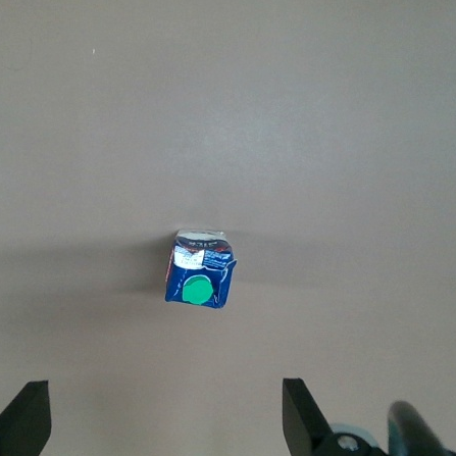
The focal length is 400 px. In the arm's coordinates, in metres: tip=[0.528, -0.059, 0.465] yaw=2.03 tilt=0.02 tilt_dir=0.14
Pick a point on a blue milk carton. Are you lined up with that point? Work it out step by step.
Blue milk carton: at (202, 260)
Spot straight below the gripper: (181, 265)
Offset right in the image ≈ 0.022 m
Offset up in the image ≈ 0.005 m
Image right, in the arm's axes = (cos(yaw), sin(yaw)) = (cos(2.03), sin(2.03)) = (-0.443, 0.896)
Image up, in the arm's axes = (-sin(yaw), cos(yaw)) = (-0.896, -0.443)
Move = offset right · image right + offset up · image up = 0.022 · (-0.443, 0.896) + 0.005 · (-0.896, -0.443) = (-0.014, 0.017) m
Goal = tip + move = (0.528, -0.059) + (-0.014, 0.017) = (0.514, -0.042) m
Distance to move = √((-0.014)² + 0.017²) = 0.022 m
Lined up (within 0.02 m)? 0.022 ≥ 0.02, so no
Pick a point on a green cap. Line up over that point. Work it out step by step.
Green cap: at (197, 287)
Spot straight below the gripper: (181, 265)
Offset right in the image ≈ 0.017 m
Offset up in the image ≈ -0.024 m
Image right, in the arm's axes = (cos(yaw), sin(yaw)) = (cos(2.03), sin(2.03)) = (-0.443, 0.896)
Image up, in the arm's axes = (-sin(yaw), cos(yaw)) = (-0.896, -0.443)
Move = offset right · image right + offset up · image up = 0.017 · (-0.443, 0.896) + (-0.024) · (-0.896, -0.443) = (0.014, 0.026) m
Goal = tip + move = (0.528, -0.059) + (0.014, 0.026) = (0.542, -0.033) m
Distance to move = √(0.014² + 0.026²) = 0.030 m
Lined up to begin with (within 0.02 m)? 0.030 ≥ 0.02, so no
